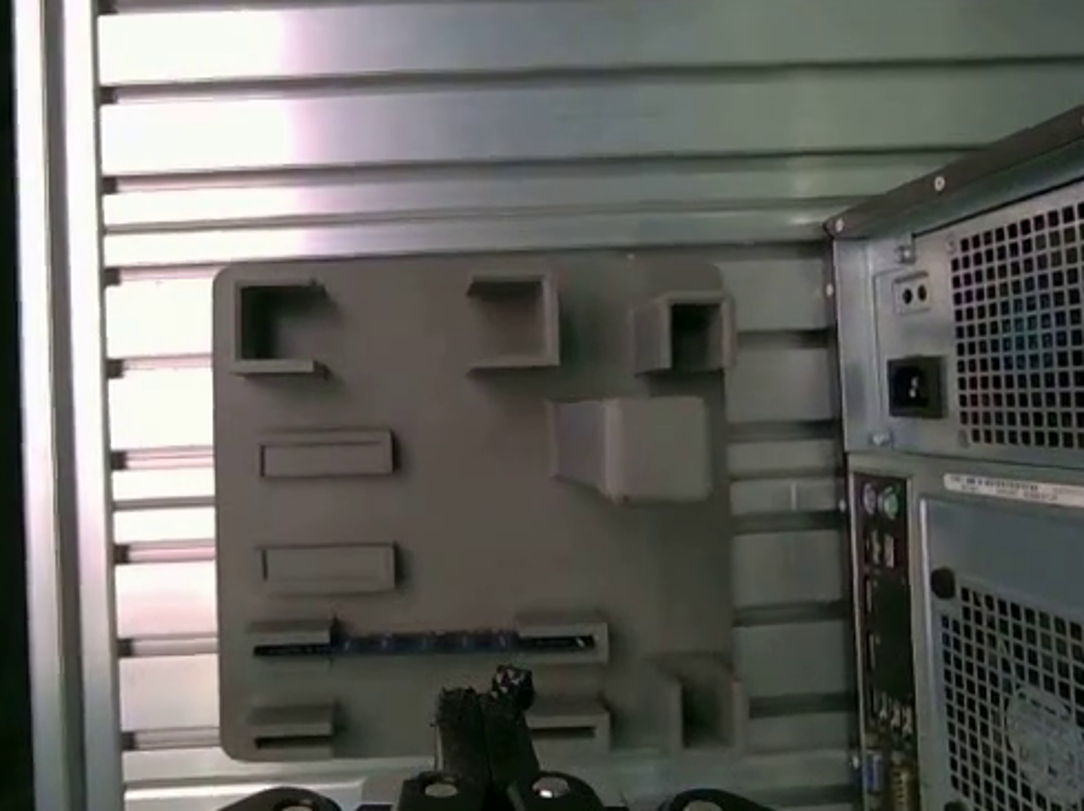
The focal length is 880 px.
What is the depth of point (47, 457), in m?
0.375
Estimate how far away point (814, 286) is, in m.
0.384
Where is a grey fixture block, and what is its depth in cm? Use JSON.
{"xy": [639, 450], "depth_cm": 23.5}
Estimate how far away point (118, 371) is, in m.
0.382
